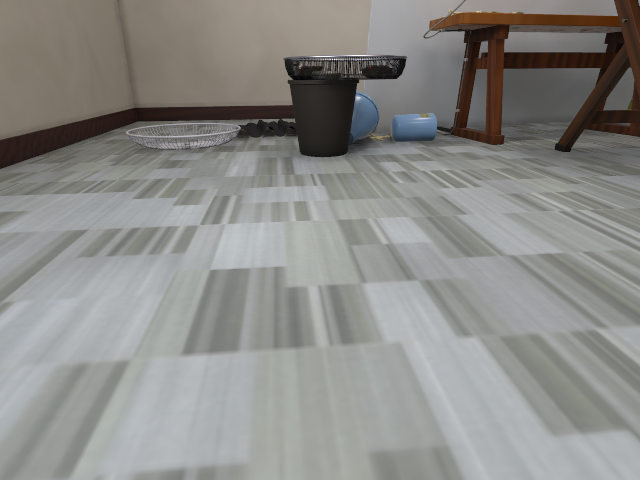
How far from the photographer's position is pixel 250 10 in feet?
7.907

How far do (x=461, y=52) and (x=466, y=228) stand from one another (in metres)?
1.432

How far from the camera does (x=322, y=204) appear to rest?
0.906 meters

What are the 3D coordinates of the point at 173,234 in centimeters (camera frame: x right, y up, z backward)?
(-25.7, 1.0, -74.4)

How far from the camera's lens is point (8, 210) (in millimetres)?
887

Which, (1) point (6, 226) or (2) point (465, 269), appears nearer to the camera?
(2) point (465, 269)

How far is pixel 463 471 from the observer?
297mm

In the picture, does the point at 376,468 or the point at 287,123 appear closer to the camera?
the point at 376,468

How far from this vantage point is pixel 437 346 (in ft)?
1.421

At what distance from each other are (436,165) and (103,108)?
5.528 ft

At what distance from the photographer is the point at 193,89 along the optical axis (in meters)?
2.532

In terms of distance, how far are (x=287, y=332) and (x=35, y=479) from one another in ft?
0.788

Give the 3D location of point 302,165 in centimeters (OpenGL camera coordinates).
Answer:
(-5.3, 22.6, -129.2)

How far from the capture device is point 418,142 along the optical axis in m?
1.693

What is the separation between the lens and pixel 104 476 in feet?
0.972

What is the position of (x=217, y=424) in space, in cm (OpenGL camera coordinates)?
(-8.2, -14.7, -33.9)

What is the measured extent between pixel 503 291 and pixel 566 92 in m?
2.127

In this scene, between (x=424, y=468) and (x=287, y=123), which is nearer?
(x=424, y=468)

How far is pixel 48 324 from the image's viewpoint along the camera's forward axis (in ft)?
1.570

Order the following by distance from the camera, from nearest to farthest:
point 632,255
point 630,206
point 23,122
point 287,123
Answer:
1. point 632,255
2. point 630,206
3. point 23,122
4. point 287,123

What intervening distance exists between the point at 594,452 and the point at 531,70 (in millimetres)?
2162

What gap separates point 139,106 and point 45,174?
58.79 inches

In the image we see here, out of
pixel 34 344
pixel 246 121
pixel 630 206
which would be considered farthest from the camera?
pixel 246 121
